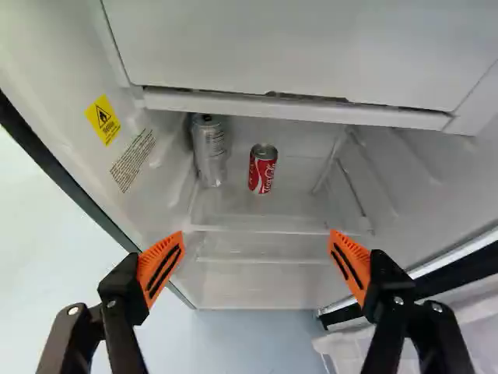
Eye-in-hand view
How wide is the small red can from the gripper's point of view?
A. 0.051 metres B. 0.111 metres
A
Give an estimate of the overall length of the small red can.
A. 0.112 metres B. 0.320 metres C. 0.159 metres D. 0.226 metres
A
The small red can is how far from the camera?
A. 0.364 metres B. 0.768 metres
A
What's the distance to the fridge from the camera position?
A. 0.181 metres B. 0.108 metres
A
Work out how far the fridge located at (x=372, y=97) is from the yellow sticker located at (x=101, y=114).
A. 0.532 metres B. 0.114 metres C. 0.247 metres
C
